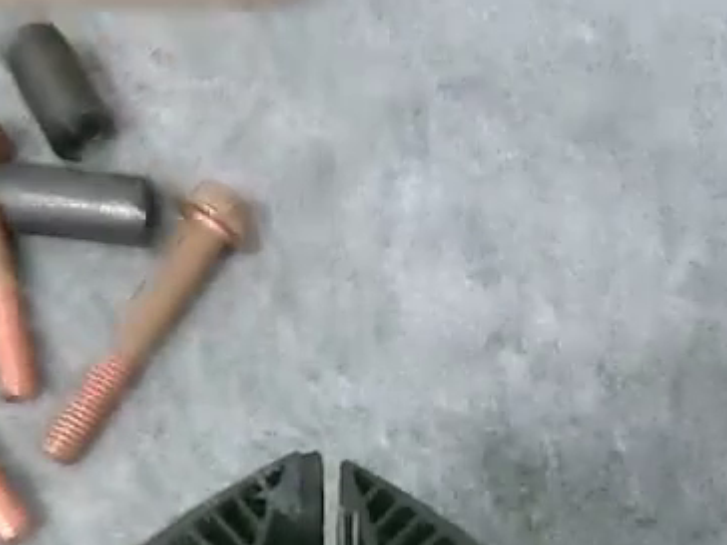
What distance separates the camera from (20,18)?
26.3 cm

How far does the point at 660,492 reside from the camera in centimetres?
20.4

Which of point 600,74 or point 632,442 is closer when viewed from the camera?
point 632,442

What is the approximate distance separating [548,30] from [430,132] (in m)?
0.050

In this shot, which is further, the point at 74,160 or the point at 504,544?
the point at 74,160

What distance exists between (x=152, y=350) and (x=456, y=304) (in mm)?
75

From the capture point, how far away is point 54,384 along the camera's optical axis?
214mm

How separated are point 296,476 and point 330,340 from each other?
98mm

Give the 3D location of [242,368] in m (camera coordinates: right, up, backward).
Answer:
(-0.029, -0.023, -0.216)

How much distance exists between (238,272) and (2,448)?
0.224ft

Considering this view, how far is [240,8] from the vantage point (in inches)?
10.47

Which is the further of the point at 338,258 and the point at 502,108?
the point at 502,108

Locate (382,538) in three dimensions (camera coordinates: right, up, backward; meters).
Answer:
(0.002, -0.035, -0.116)

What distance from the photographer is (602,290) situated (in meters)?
0.227

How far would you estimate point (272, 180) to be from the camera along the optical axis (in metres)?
0.240

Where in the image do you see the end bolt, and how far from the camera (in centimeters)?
(148, 320), 21.3 centimeters

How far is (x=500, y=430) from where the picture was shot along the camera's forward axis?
8.28 inches

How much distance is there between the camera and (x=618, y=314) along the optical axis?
22.4 cm
